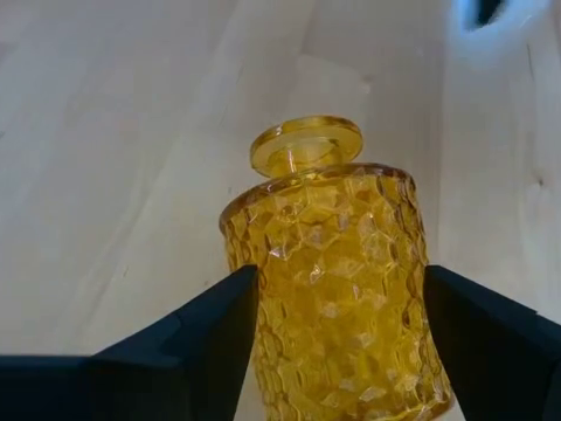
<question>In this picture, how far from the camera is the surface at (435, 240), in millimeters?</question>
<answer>188mm</answer>
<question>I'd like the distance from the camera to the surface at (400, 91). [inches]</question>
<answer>9.0in</answer>
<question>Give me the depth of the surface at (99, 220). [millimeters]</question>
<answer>169mm</answer>
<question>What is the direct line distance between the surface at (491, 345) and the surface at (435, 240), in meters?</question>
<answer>0.123m</answer>
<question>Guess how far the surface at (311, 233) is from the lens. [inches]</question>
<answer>4.2in</answer>
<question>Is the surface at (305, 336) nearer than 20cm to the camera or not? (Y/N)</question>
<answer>Y</answer>
